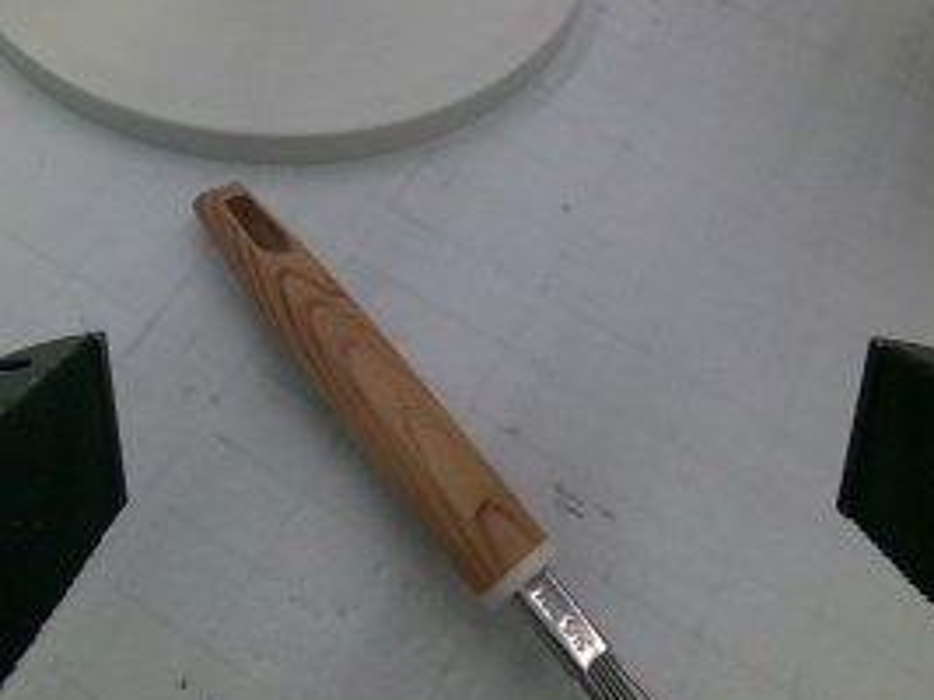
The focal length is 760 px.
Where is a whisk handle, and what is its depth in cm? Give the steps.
Position in the image: (372, 386)
Edges: (211, 191), (522, 578)
Apparent size = sqrt((522 - 211)^2 + (578 - 191)^2) = 496 px
Real size ≈ 11.9 cm
Distance from the camera = focal length * real size / apparent size = 760 * 11.9 / 496 = 18.2 cm
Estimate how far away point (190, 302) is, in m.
0.194
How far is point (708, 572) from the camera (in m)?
0.180
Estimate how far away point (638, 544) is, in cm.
18.1
